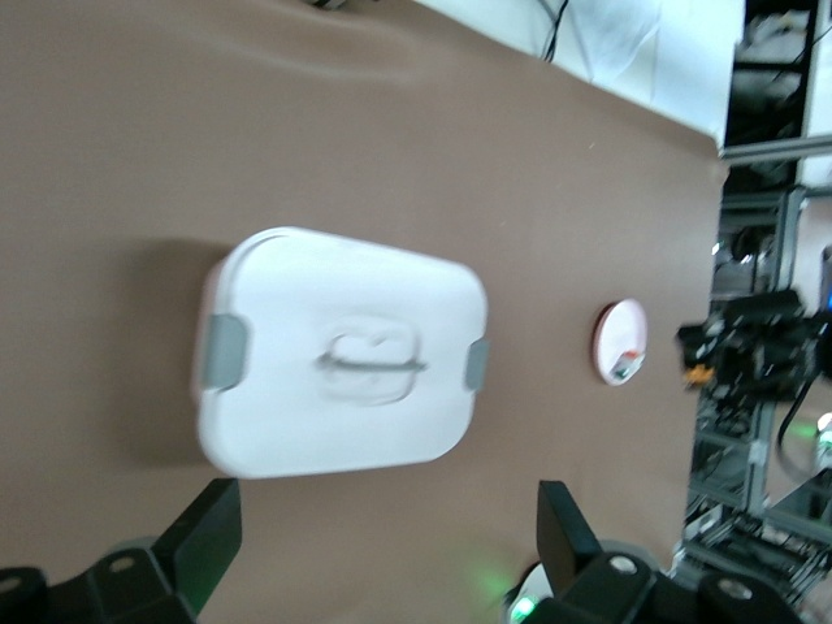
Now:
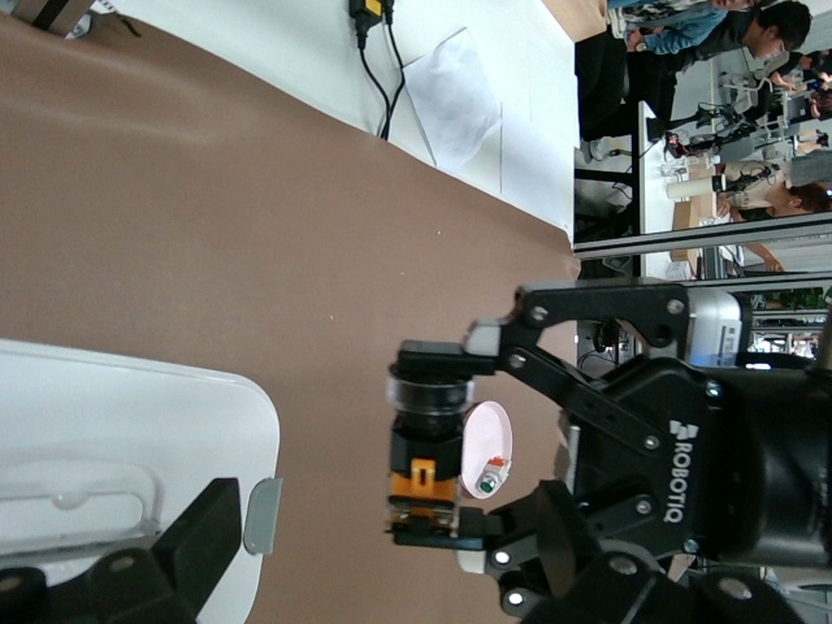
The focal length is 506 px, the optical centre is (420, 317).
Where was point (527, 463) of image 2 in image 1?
[659, 356]
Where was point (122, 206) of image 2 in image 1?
[364, 139]
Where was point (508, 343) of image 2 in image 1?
moved
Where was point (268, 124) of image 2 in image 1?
[459, 59]
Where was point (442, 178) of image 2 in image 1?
[598, 93]
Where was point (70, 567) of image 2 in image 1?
[378, 379]
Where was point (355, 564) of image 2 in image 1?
[513, 420]
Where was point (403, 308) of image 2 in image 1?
[559, 216]
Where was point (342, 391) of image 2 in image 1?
[509, 285]
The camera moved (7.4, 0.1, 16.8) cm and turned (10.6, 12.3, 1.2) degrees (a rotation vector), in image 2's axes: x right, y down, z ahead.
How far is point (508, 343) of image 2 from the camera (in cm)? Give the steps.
Match in image 1: it moved, so can't triangulate
Depth by eye ≈ 18.5 cm
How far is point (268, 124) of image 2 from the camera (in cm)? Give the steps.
Match in image 1: (459, 59)
Lens distortion: small
With the camera's turn undone = (459, 59) rotated by (-10.6, -12.3, -1.2) degrees = (347, 167)
Parallax in x = 347 - 268 = 79 px
Pixels from centre = 347 - 420 = -73 px
Depth = (focal length × move right - pixels from centre × move ahead) / parallax = (506 × 7.4 - (-73) × 16.8) / 79 = (3744.4 - (-1226.4)) / 79 = 4970.8 / 79 = 62.9 cm
